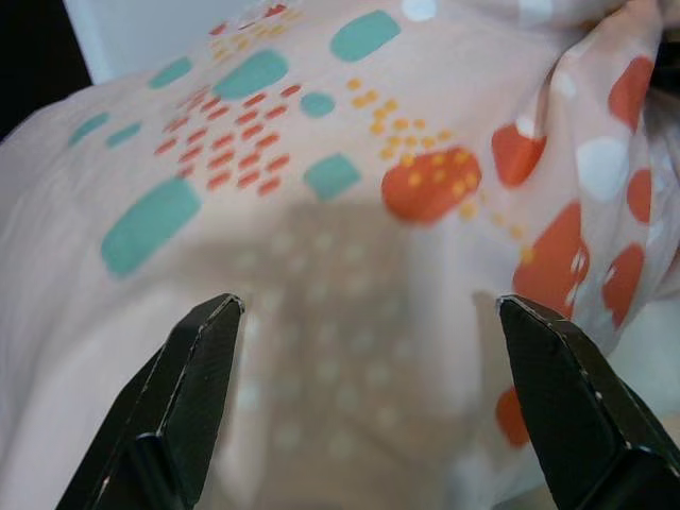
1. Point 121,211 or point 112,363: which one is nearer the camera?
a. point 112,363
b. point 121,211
a
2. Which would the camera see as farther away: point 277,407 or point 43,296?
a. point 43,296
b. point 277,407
a
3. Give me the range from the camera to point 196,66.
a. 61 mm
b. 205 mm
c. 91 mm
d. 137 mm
b
